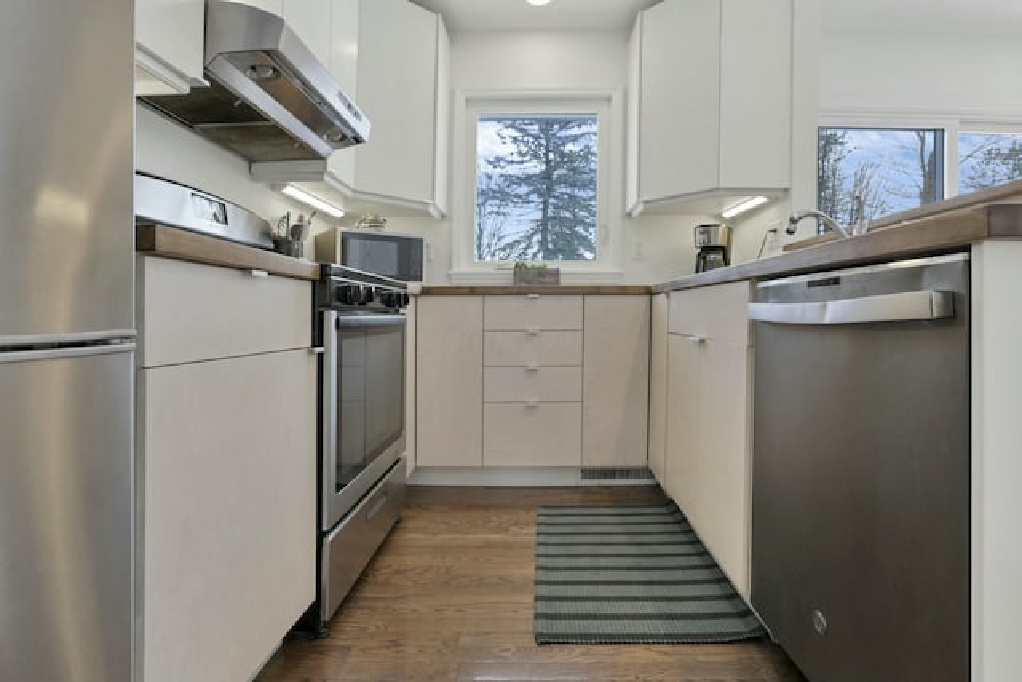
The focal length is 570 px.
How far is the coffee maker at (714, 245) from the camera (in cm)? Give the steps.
Endpoints: (711, 223), (711, 270)
Real size ≈ 23.2 cm
Size in pixels = 270 - 223 = 47 px
Distance from the camera = focal length * real size / size in pixels = 570 * 23.2 / 47 = 281.4 cm
